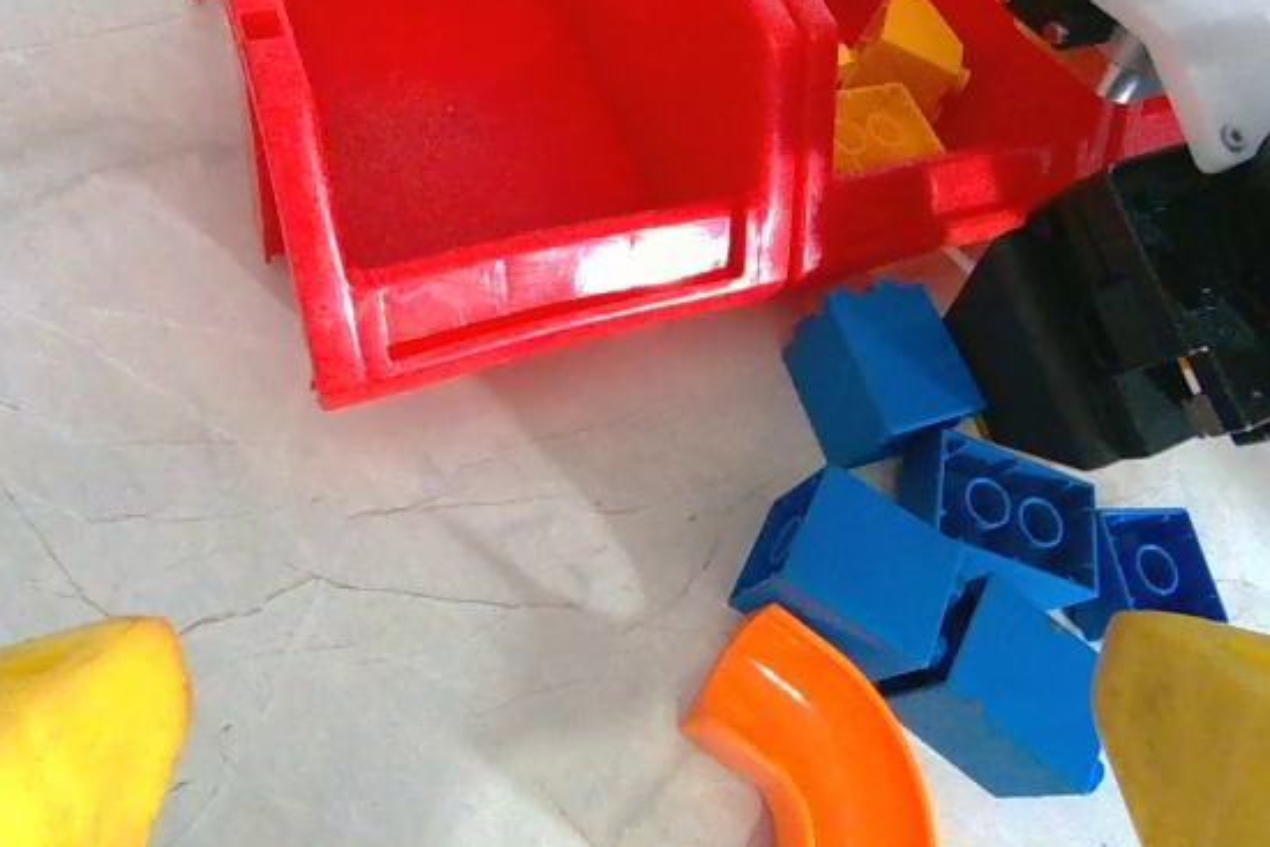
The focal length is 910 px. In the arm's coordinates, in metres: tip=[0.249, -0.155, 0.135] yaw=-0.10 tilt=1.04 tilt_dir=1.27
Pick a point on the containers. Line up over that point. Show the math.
Containers: at (532, 261)
Spot straight below the gripper: (458, 778)
Gap right in the image ~ 0.000 m
Gap up in the image ~ 0.099 m
Image right, in the arm's axes = (cos(yaw), sin(yaw)) = (cos(-0.10), sin(-0.10)) = (0.995, -0.100)
Image up, in the arm's axes = (-sin(yaw), cos(yaw)) = (0.100, 0.995)
Move = gap right * image right + gap up * image up = 0.000 * (0.995, -0.100) + 0.099 * (0.100, 0.995) = (0.010, 0.099) m
Target = tip + move = (0.249, -0.155) + (0.010, 0.099) = (0.259, -0.056) m
Length of the move = sqrt(0.010**2 + 0.099**2) = 0.100 m
Already lined up (within 0.02 m)? 0.100 >= 0.02, so no
